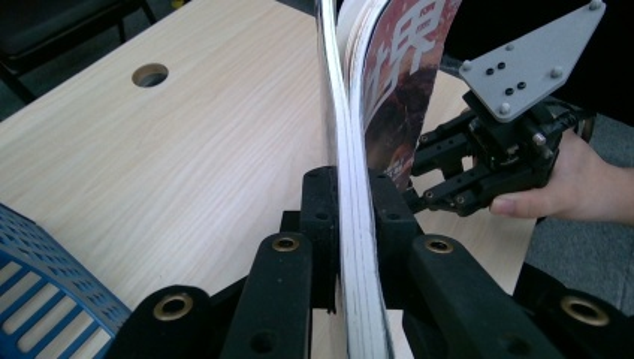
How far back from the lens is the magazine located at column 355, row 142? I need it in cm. About 8.5 centimetres from the camera.
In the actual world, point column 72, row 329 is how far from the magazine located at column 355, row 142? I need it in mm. Just about 337 millimetres.
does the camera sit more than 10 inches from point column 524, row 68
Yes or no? no
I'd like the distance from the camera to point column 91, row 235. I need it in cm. That's 33.1 centimetres.
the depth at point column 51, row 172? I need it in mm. I'd estimate 369 millimetres.
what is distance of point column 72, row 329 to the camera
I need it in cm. It's roughly 28.7 centimetres from the lens.
